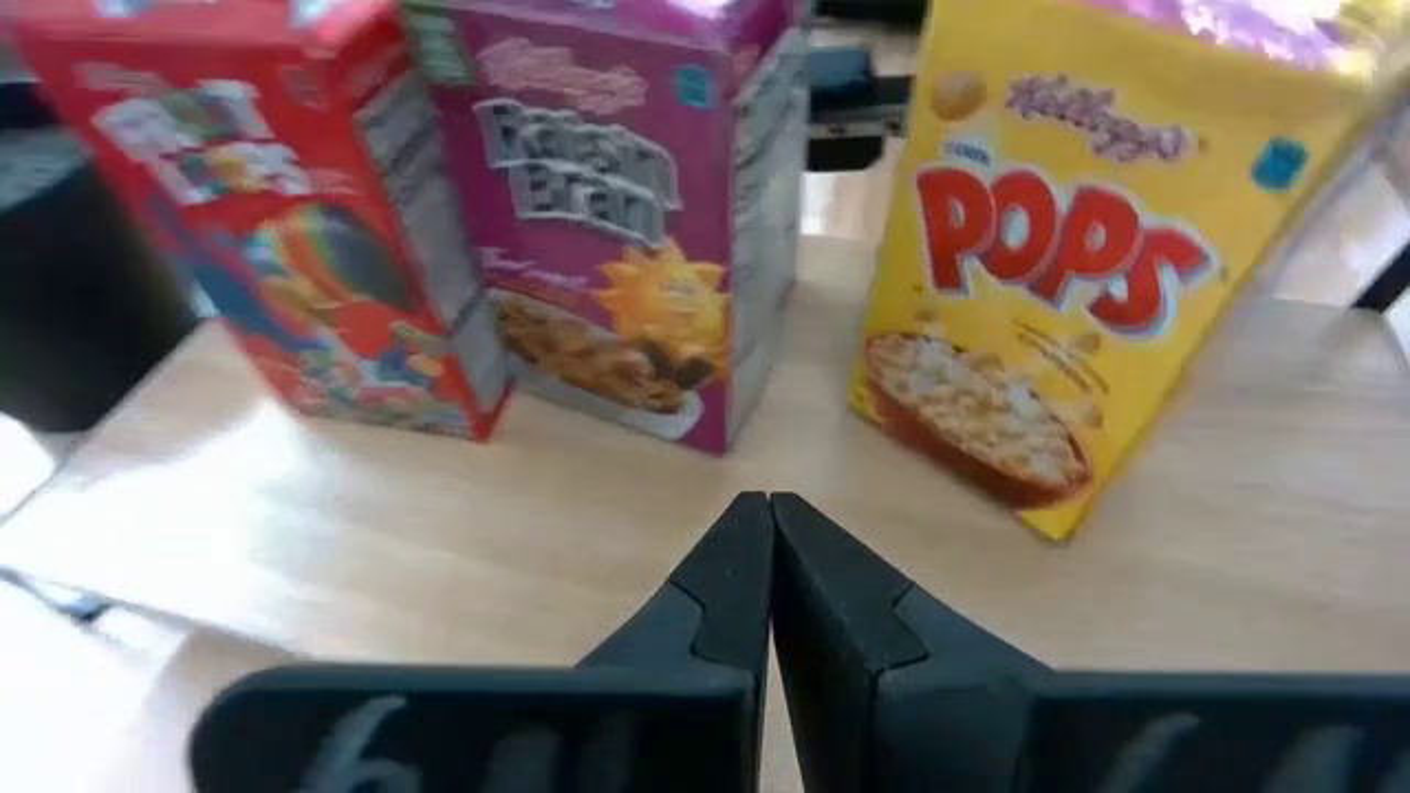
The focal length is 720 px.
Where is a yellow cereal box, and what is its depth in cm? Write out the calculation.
Pixel: (1137, 124)
Endpoints: (920, 60), (1234, 287)
Span in the image = sqrt((1234 - 920)^2 + (287 - 60)^2) = 387 px
Physical span ≈ 6.8 cm
Depth = focal length * physical span / span in the image = 720 * 6.8 / 387 = 12.7 cm
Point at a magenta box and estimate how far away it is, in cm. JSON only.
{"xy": [624, 102], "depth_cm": 13.8}
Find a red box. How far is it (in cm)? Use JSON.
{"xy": [247, 106], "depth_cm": 14.6}
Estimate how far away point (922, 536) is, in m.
0.189
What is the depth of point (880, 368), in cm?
19.5
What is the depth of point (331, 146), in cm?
14.8
